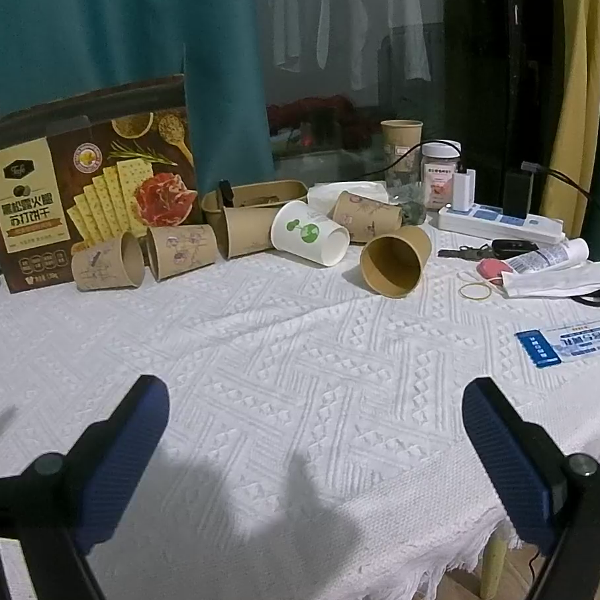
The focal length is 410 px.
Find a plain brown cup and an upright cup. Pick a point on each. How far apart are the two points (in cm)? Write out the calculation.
Plain brown cup: at (395, 259), depth ~ 47.3 cm
Upright cup: at (401, 142), depth ~ 67.0 cm
Offset across the image ~ 21.4 cm
Depth offset = 67.0 - 47.3 = 19.7 cm
Straight-line distance = sqrt(offset across the image**2 + depth offset**2) = sqrt(21.4**2 + 19.7**2) = 29.1 cm
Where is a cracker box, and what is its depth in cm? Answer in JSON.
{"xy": [89, 195], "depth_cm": 49.4}
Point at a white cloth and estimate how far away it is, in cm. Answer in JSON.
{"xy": [307, 353], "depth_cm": 37.2}
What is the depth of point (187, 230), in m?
0.519
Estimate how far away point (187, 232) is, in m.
0.517
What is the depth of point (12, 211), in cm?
46.1
